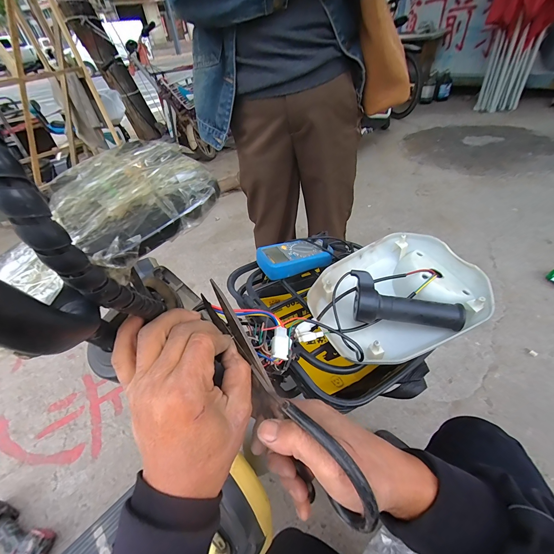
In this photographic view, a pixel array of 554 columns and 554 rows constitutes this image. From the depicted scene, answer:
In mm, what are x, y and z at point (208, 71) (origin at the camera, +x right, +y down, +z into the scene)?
(-150, -451, 599)

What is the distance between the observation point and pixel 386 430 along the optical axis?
2.710ft

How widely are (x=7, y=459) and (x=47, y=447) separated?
0.402 feet

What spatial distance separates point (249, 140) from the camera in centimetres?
67.7

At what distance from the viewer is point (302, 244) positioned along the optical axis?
50.6cm

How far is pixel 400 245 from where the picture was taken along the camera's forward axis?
435 mm

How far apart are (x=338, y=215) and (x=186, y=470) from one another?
2.602ft

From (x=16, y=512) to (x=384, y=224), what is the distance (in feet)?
6.022

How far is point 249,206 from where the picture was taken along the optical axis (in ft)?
2.862

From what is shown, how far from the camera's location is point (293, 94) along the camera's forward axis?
22.58 inches

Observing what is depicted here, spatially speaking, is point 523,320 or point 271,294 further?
point 523,320

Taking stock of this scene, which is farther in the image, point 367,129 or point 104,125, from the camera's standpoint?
point 367,129

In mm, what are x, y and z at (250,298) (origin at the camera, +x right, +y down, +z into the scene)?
(-41, 33, 428)

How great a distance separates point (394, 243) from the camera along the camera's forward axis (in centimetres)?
44.5

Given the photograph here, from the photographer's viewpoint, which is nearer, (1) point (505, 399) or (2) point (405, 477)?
(2) point (405, 477)

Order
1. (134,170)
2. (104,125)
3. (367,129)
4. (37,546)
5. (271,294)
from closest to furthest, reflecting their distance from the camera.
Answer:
(134,170), (271,294), (37,546), (104,125), (367,129)

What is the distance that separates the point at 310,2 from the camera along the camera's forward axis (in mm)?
498

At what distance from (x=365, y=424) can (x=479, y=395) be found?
390mm

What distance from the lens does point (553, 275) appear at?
1.186 meters

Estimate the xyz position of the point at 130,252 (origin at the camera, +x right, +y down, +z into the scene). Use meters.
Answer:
(-0.078, -0.013, 0.144)

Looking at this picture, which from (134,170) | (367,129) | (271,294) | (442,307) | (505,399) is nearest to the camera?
(134,170)

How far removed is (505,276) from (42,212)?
164.6cm

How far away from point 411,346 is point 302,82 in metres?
0.553
